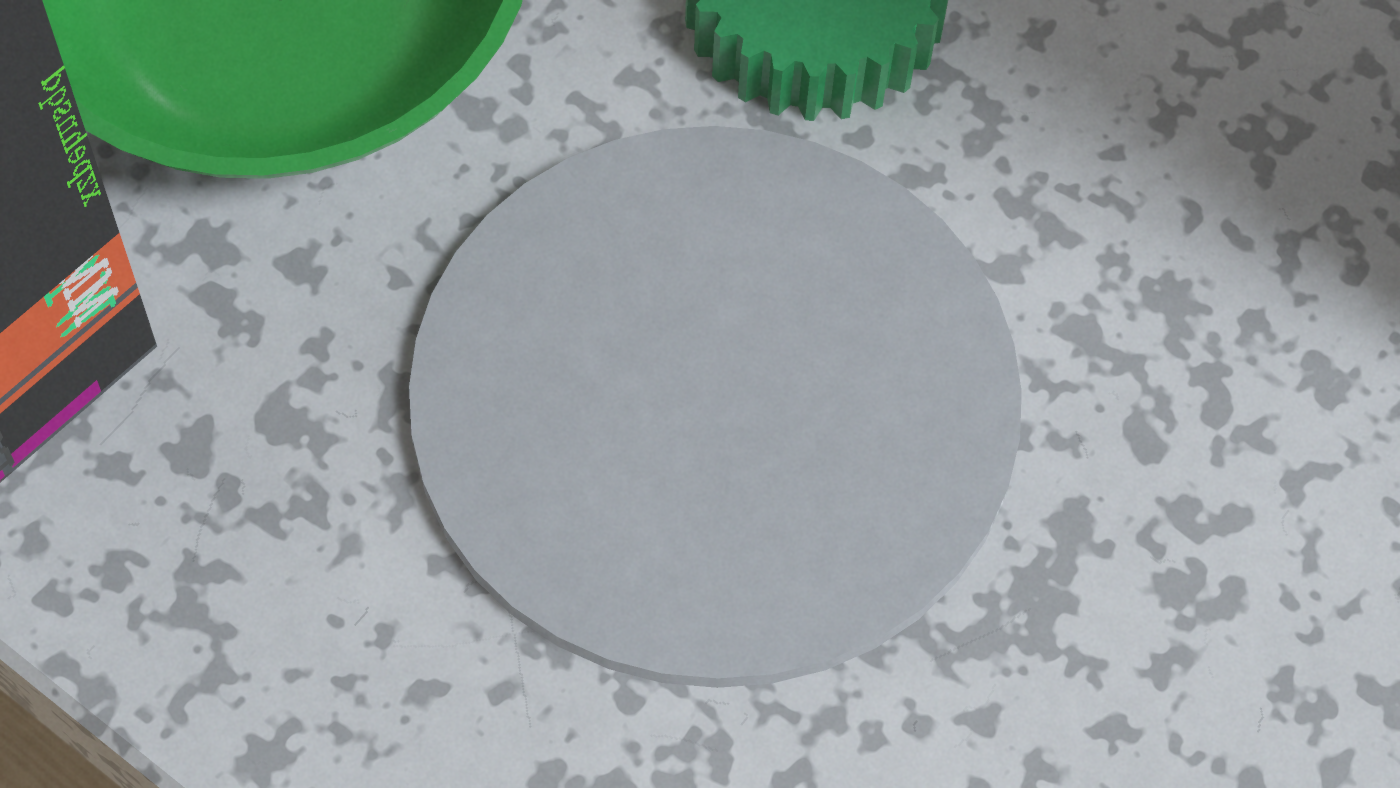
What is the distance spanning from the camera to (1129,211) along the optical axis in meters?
0.448

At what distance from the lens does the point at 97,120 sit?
0.423m

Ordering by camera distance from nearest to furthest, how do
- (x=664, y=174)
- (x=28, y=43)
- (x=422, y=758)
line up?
(x=28, y=43)
(x=422, y=758)
(x=664, y=174)

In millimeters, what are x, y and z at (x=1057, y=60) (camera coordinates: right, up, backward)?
(59, 55, -460)

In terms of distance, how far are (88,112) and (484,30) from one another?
6.2cm

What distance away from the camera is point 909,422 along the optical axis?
42.6 centimetres

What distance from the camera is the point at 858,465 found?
1.387 feet

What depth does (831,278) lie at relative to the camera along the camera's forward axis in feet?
1.432

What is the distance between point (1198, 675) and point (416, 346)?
5.04 inches

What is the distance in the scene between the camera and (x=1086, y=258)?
0.444m

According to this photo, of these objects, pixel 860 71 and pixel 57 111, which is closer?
pixel 57 111

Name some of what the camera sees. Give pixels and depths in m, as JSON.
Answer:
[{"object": "coaster", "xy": [715, 406], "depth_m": 0.426}]

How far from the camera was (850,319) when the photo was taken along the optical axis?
434 millimetres

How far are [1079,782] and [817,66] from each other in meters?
0.120

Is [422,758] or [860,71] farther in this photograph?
[860,71]

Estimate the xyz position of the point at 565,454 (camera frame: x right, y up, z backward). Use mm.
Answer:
(-20, -9, -422)

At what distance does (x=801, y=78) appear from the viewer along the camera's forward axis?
1.466 ft

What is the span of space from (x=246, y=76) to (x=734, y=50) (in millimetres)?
79
